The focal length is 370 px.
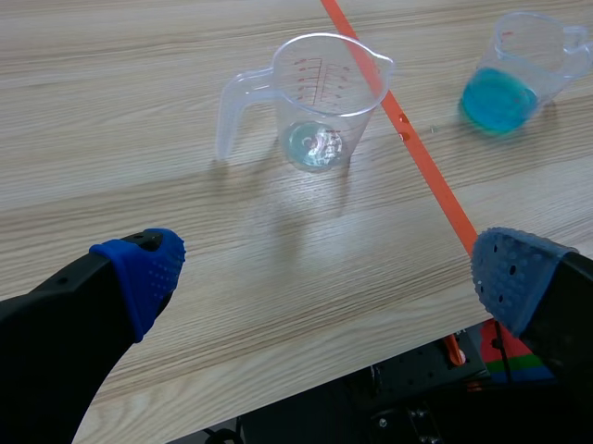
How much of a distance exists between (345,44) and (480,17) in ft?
1.06

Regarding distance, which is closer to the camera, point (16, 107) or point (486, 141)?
point (16, 107)

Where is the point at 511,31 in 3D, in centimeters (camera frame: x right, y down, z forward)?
(21.9, -20.4, 37.1)

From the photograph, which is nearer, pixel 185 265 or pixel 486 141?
pixel 185 265

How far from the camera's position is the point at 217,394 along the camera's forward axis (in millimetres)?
252

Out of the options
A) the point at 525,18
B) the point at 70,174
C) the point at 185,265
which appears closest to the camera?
the point at 185,265

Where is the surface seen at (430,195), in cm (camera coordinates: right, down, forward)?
(12.6, -3.2, 35.1)

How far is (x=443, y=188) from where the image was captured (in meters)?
0.36

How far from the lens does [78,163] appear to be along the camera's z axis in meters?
0.32

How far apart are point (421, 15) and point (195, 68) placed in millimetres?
313

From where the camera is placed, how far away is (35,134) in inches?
12.80

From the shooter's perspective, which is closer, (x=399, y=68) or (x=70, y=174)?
(x=70, y=174)

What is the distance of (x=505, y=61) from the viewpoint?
1.093ft

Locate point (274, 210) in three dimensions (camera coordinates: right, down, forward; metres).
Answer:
(-0.022, -0.017, 0.322)

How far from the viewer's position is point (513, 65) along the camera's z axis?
0.33m

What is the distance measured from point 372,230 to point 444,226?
7.0 centimetres

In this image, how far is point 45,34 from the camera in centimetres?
38.1

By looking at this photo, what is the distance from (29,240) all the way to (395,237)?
0.30 meters

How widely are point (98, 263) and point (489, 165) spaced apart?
39.0cm

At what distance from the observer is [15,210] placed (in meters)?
0.29

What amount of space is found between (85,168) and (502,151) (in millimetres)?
413

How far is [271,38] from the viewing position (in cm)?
42.4

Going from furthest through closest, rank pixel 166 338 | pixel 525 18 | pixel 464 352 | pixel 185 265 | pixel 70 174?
1. pixel 464 352
2. pixel 525 18
3. pixel 70 174
4. pixel 185 265
5. pixel 166 338
